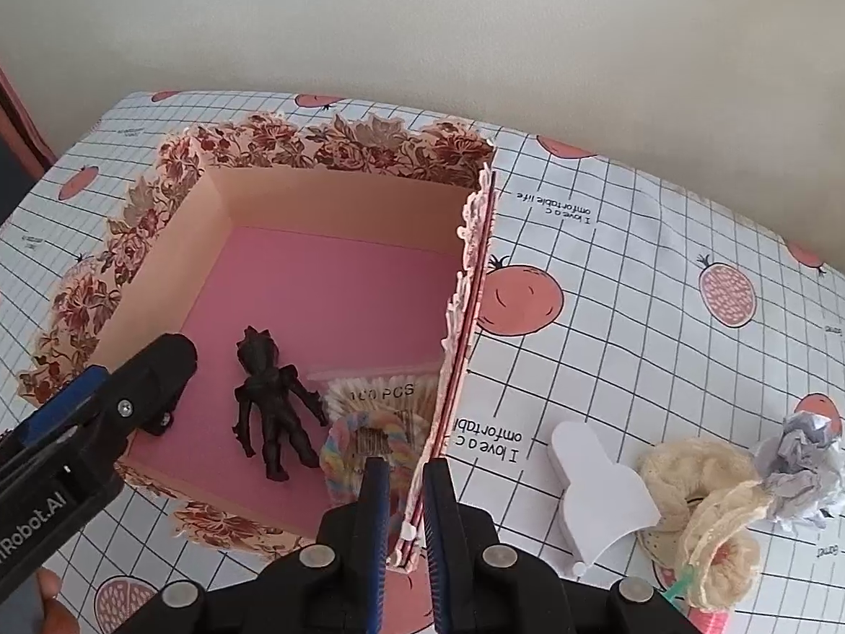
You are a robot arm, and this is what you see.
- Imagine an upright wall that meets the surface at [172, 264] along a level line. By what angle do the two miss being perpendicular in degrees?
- 90°.
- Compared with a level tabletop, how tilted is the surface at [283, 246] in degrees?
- 1°.
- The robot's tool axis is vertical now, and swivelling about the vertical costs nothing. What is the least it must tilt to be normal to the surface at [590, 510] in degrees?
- 7°.
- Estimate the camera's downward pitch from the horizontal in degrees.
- 59°.
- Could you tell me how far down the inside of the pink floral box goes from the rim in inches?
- 4.4 in.
